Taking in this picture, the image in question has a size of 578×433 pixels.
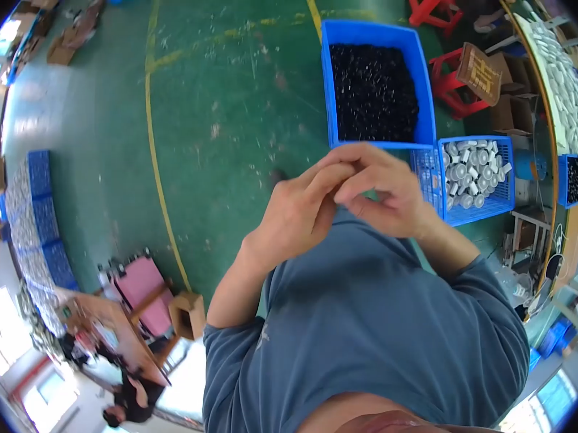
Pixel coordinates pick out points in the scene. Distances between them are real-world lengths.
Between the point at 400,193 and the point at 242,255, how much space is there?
0.208m

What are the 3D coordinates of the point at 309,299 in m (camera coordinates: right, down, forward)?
(0.029, 0.114, 0.291)

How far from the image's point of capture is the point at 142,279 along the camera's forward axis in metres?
1.768

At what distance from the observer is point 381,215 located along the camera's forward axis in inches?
8.32

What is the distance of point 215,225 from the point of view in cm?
160.0

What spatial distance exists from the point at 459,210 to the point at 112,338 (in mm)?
2585

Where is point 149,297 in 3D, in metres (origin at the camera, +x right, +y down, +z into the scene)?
(-1.142, 0.671, 1.479)

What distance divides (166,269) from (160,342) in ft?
2.725

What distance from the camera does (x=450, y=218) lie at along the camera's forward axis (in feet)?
3.438

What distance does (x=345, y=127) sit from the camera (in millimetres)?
1177

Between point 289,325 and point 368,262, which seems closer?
point 289,325

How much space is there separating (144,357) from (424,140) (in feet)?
7.261

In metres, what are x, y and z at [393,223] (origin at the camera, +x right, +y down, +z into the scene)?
(0.106, 0.007, 0.209)

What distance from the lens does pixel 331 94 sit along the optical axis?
93.8cm

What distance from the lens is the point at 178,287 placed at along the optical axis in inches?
70.32

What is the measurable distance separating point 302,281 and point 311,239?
0.423 feet

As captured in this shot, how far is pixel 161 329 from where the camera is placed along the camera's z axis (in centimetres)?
145.4

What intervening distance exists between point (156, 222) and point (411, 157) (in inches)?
81.16

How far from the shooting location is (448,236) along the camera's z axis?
250 mm
